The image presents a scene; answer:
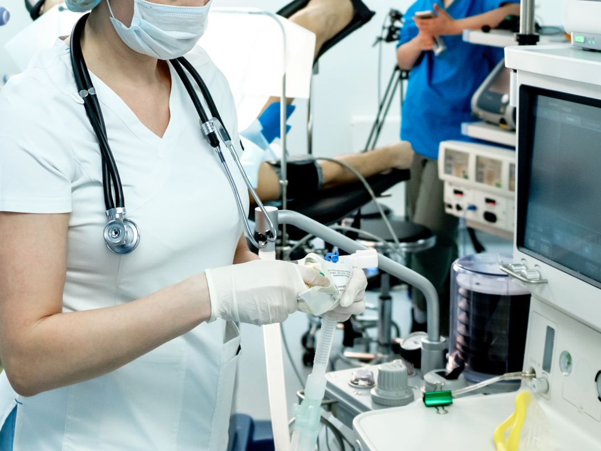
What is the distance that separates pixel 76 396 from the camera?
1032mm

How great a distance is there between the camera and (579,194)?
1060mm

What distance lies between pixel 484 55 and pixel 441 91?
21 cm

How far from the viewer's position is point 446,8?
2.92 m

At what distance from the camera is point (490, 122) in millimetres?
2609

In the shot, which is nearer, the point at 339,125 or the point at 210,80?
the point at 210,80

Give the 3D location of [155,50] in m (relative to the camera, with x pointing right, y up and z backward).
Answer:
(-0.19, 0.23, -1.03)

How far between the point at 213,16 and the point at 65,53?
1404 millimetres

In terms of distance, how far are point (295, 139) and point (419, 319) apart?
1.85m

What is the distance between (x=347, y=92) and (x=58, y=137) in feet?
12.3

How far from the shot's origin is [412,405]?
1.21 metres

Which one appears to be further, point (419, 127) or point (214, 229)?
point (419, 127)

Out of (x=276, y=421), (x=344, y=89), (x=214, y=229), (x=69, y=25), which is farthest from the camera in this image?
(x=344, y=89)

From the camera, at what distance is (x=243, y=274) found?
3.15 ft

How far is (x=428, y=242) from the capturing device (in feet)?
9.11

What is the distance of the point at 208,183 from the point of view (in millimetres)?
1079

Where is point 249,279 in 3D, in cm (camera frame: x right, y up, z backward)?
(-6, -7, -96)

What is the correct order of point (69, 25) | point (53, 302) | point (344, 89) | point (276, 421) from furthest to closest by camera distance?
point (344, 89)
point (69, 25)
point (276, 421)
point (53, 302)

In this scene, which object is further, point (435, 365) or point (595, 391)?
point (435, 365)

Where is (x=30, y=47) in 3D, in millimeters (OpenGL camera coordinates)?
(-886, 583, -2537)

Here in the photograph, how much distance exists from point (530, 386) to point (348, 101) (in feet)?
11.6

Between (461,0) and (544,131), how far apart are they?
1910 mm

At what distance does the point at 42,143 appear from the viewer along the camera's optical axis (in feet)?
3.02
